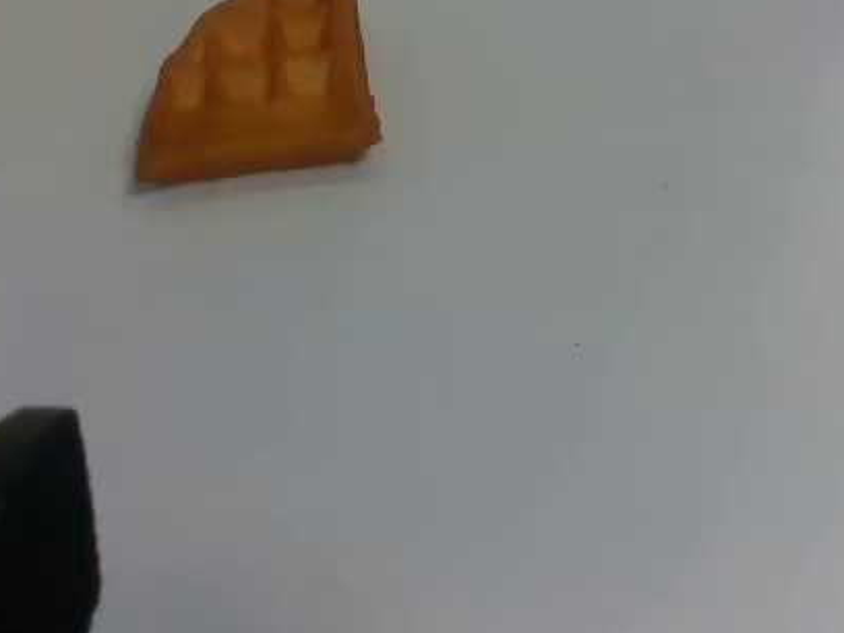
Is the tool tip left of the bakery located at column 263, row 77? no
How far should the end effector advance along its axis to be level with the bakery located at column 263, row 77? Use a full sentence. The approach-axis offset between the TCP and the bakery located at column 263, row 77 is 33.8 cm.
